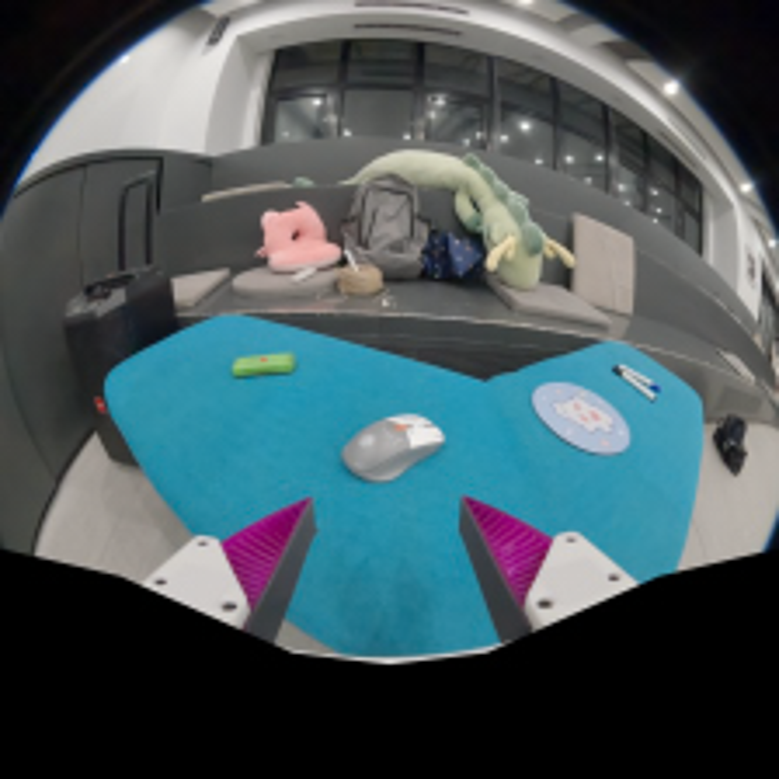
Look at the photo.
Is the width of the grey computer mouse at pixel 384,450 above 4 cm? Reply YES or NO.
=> YES.
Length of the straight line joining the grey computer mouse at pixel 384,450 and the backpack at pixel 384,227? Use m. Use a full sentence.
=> Going straight from the grey computer mouse at pixel 384,450 to the backpack at pixel 384,227 covers 0.98 m.
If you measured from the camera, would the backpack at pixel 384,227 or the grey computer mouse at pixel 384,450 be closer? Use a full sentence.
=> Of the backpack at pixel 384,227 and the grey computer mouse at pixel 384,450, the shallower in depth is the grey computer mouse.
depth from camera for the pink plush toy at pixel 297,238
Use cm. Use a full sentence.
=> The pink plush toy at pixel 297,238 lies at roughly 112 cm from the camera.
